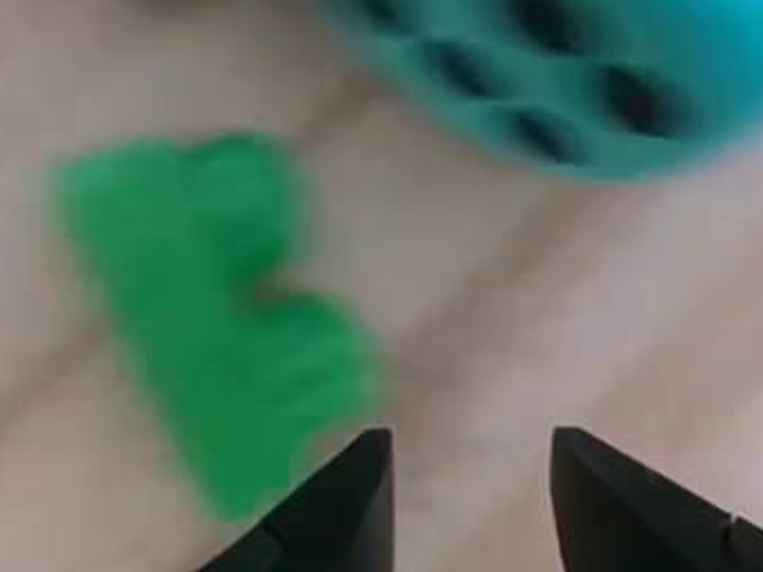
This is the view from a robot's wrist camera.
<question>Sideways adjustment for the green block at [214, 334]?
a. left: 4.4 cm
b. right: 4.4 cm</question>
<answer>a. left: 4.4 cm</answer>
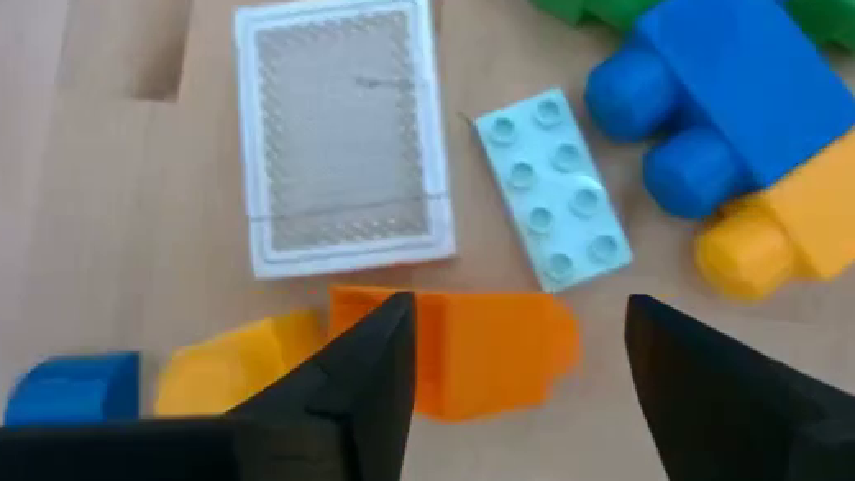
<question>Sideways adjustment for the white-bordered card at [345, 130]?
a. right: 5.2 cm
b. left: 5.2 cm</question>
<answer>b. left: 5.2 cm</answer>
